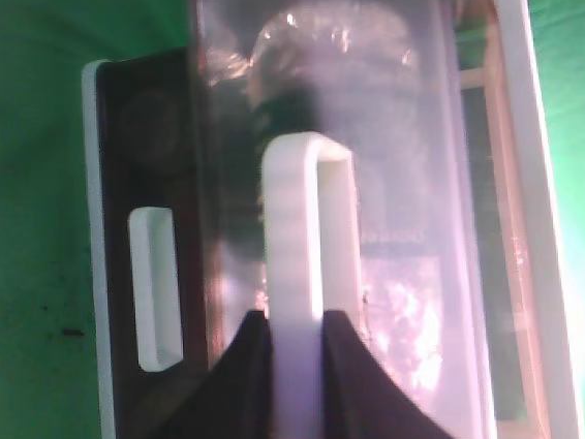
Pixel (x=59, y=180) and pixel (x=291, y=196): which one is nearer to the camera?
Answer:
Pixel (x=291, y=196) is closer to the camera.
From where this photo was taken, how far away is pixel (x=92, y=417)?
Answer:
0.335 m, roughly.
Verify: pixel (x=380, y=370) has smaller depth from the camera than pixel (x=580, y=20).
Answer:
Yes
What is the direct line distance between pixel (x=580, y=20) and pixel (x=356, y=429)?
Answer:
The distance is about 0.515 m.
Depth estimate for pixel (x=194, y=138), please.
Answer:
Roughly 0.331 m.
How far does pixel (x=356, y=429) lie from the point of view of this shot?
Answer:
That's 0.072 m.
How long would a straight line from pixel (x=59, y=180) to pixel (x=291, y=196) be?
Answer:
About 0.267 m, straight-line.
